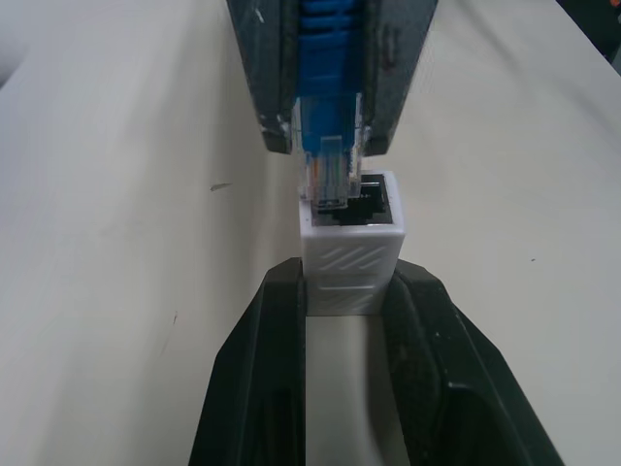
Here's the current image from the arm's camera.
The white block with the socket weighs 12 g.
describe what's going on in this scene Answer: Dark gripper fingers at the bottom are holding a small white block with a socket in it over a pale surface. A second dark gripper at the top holds a blue cable with a clear plug that's at the socket opening.
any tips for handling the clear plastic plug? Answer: Keep it lined up straight and push gently so the clear plastic doesn't crack.
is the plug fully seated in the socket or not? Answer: No, much of the clear plug is still sticking out above the socket.
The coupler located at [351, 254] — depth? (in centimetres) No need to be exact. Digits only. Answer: 8
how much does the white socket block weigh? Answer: 12 g
